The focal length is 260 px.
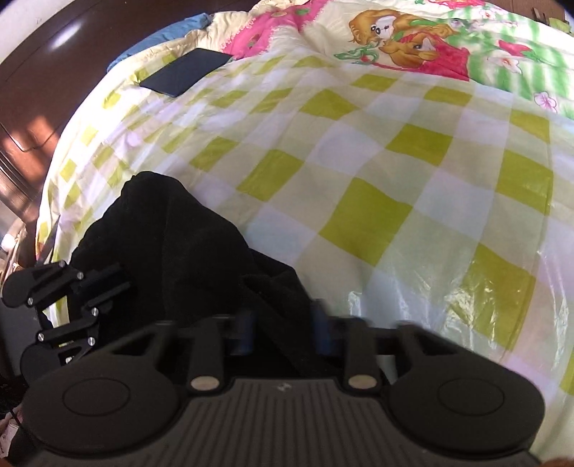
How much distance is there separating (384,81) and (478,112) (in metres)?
0.144

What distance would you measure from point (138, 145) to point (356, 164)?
0.420 meters

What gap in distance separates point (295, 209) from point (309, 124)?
0.108 meters

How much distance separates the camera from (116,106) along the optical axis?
1.713 feet

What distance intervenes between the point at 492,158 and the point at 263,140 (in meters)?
0.239

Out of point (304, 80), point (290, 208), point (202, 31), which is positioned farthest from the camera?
point (202, 31)

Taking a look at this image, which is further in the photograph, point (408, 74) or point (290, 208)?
point (408, 74)

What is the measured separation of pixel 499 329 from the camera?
0.115 m

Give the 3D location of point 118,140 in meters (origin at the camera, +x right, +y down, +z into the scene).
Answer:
(-0.350, -0.214, 0.463)

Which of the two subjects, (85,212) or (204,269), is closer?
(204,269)

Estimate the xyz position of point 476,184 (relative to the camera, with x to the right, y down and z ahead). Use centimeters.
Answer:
(15.5, -4.5, 17.0)

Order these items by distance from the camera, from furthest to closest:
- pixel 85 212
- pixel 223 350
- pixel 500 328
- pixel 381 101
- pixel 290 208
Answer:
pixel 85 212 > pixel 381 101 > pixel 290 208 > pixel 500 328 > pixel 223 350

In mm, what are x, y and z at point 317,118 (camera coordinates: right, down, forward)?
(37, -128, 258)

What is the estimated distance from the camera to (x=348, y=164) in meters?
0.216

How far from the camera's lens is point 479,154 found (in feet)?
0.602

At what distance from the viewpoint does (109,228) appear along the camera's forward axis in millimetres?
252

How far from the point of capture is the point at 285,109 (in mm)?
296

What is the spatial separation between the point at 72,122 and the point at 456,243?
895 millimetres

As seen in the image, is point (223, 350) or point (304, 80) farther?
point (304, 80)

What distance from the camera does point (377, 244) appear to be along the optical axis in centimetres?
17.3

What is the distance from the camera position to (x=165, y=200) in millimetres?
250

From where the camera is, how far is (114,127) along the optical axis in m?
0.503
